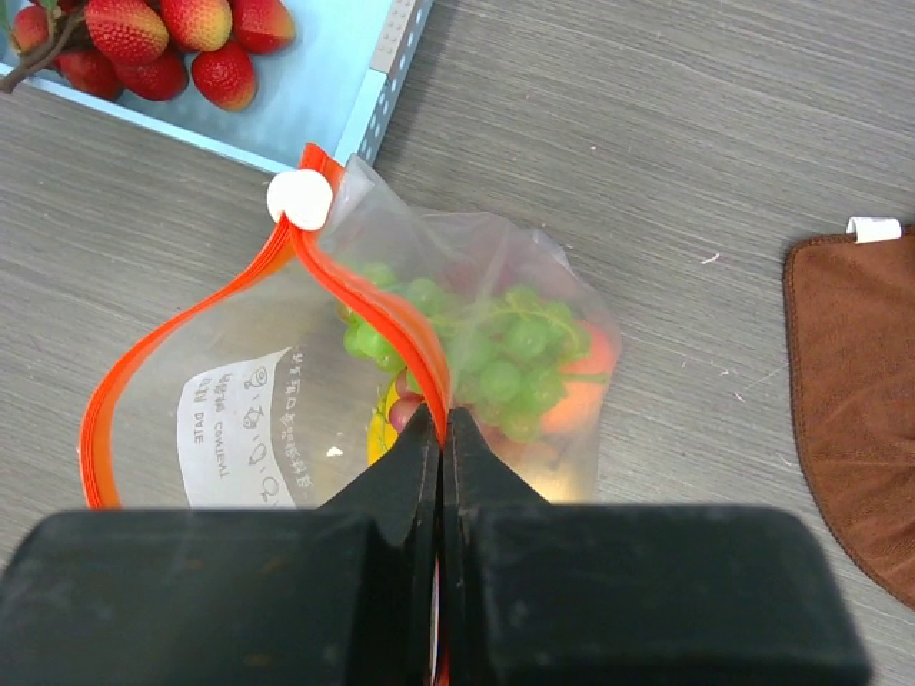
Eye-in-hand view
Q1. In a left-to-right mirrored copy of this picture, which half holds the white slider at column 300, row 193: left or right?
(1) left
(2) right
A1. 2

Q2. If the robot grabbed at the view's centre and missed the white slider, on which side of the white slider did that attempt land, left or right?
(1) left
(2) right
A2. 2

